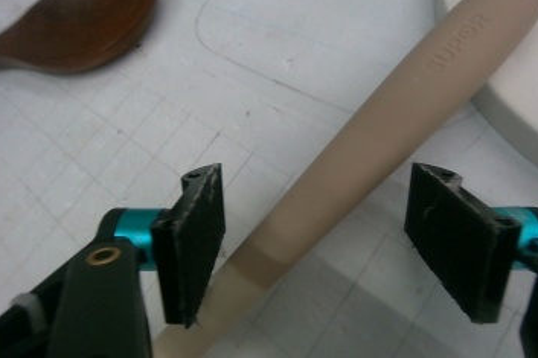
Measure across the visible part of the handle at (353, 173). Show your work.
Physical size ≈ 1.7 cm
Edges: (326, 147), (370, 190)
Apparent size = √((370 - 326)² + (190 - 147)²) = 62 px
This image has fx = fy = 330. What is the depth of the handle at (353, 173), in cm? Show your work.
Distance from the camera = focal length · physical size / apparent size = 330 · 1.7 / 62 = 9.0 cm
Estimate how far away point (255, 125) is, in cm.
13.6
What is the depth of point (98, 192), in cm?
14.5
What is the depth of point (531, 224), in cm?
6.6
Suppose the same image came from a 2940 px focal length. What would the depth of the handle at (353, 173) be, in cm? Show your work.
Distance from the camera = focal length · physical size / apparent size = 2940 · 1.7 / 62 = 80.6 cm
